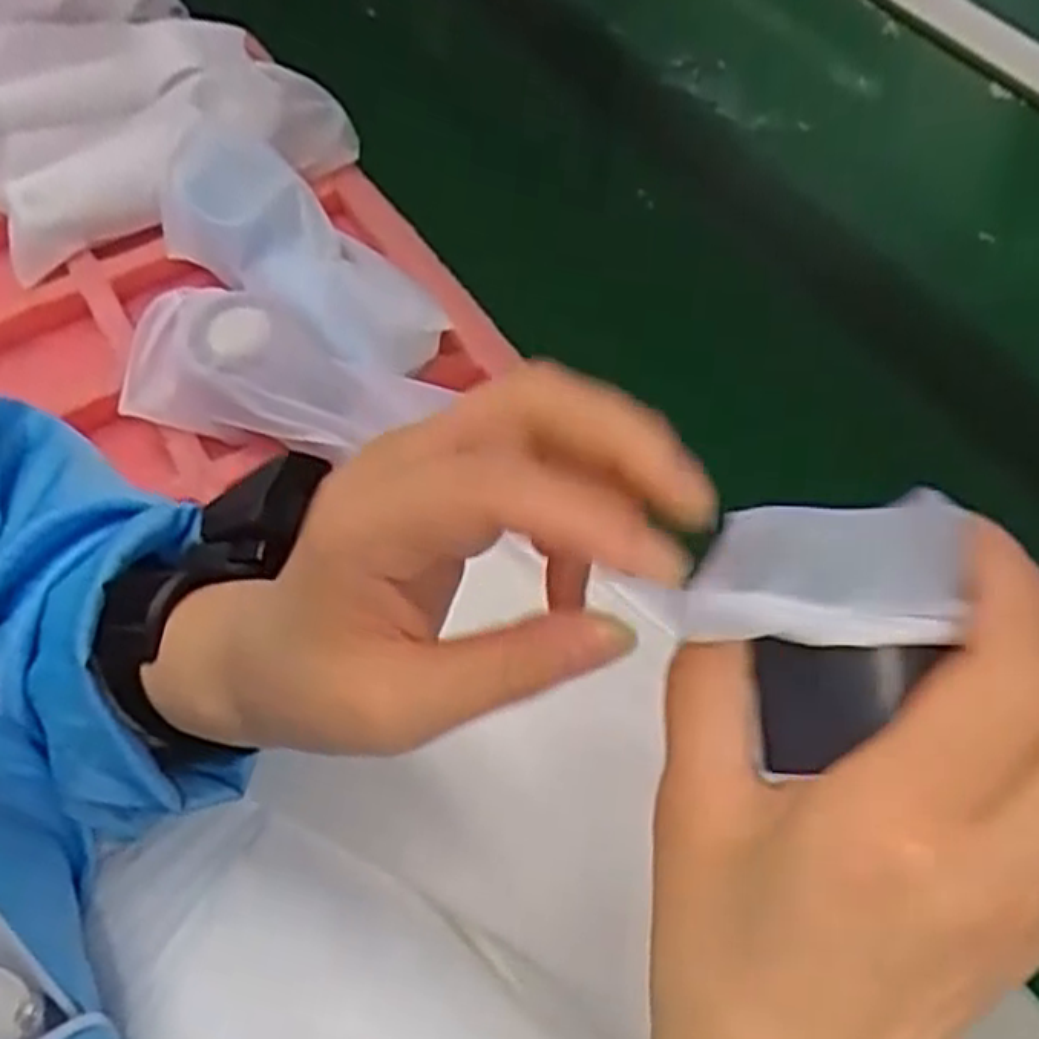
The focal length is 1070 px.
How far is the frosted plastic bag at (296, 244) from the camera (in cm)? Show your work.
Endpoints: (169, 168), (440, 336)
Physical size ≈ 15.8 cm
Apparent size = √((440 − 169)² + (336 − 168)²) = 319 px
Depth = focal length × physical size ÷ apparent size = 1070 × 15.8 ÷ 319 = 53.0 cm
